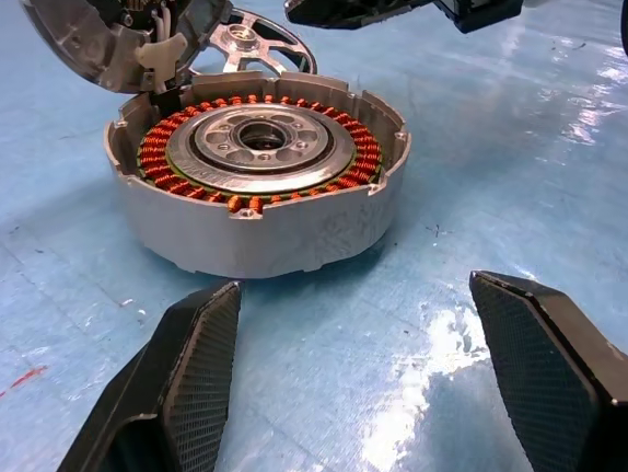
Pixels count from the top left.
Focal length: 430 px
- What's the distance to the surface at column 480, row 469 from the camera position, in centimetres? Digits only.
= 9.4
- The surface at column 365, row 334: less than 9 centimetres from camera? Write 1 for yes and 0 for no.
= 0
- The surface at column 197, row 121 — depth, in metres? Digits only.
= 0.142
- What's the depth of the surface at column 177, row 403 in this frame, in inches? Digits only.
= 2.6
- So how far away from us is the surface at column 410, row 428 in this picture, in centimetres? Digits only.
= 10.1
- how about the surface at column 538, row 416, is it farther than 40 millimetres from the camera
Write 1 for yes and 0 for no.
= 1
